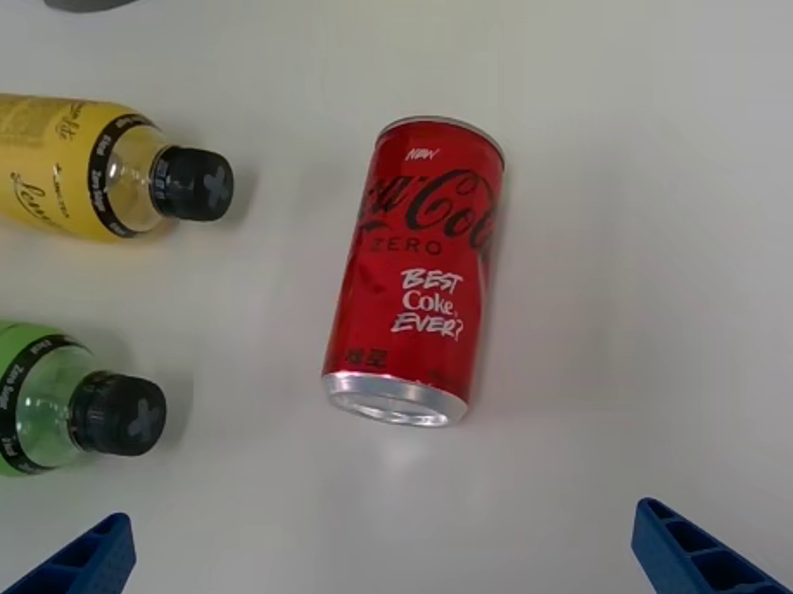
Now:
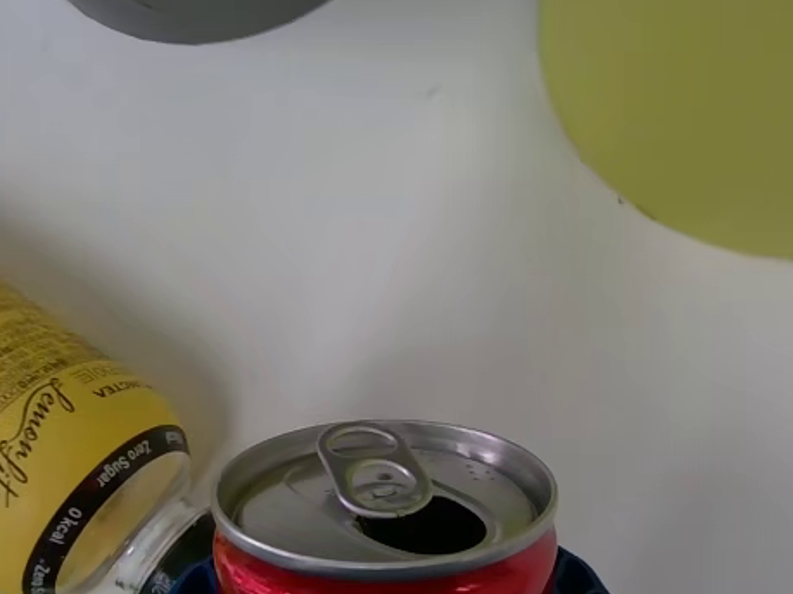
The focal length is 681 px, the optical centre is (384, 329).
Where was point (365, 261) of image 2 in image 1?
[257, 51]
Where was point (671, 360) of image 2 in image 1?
[443, 19]
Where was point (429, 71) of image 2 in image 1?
out of view
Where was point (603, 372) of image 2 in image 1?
[406, 41]
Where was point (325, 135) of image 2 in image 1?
[219, 7]
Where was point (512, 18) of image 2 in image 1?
out of view
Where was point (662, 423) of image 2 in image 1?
[447, 49]
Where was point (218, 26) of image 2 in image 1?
out of view
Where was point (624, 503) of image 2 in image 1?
[438, 94]
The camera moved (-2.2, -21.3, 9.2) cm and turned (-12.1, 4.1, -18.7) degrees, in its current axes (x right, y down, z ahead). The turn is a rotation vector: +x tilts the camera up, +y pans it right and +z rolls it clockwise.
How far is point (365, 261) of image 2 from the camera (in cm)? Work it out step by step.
Same point in image 1: (257, 51)
Lens distortion: small
Without the rotation = (257, 51) rotated by (12.1, -4.1, 18.7) degrees = (323, -178)
Parallax in y = -178 - 261 = -439 px
Pixels from centre = -178 - 329 = -507 px
Depth = (focal length * move down - pixels from centre * move ahead) / parallax = (681 * (-21.3) - (-507) * 9.2) / (-439) = (-14505.3 - (-4664.4)) / (-439) = -9840.9 / (-439) = 22.4 cm
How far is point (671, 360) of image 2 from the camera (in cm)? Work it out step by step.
Same point in image 1: (443, 19)
Lens distortion: small
Without the rotation = (443, 19) rotated by (12.1, -4.1, 18.7) degrees = (532, -136)
Parallax in y = -136 - 360 = -496 px
Pixels from centre = -136 - 329 = -465 px
Depth = (focal length * move down - pixels from centre * move ahead) / parallax = (681 * (-21.3) - (-465) * 9.2) / (-496) = (-14505.3 - (-4278)) / (-496) = -10227.3 / (-496) = 20.6 cm
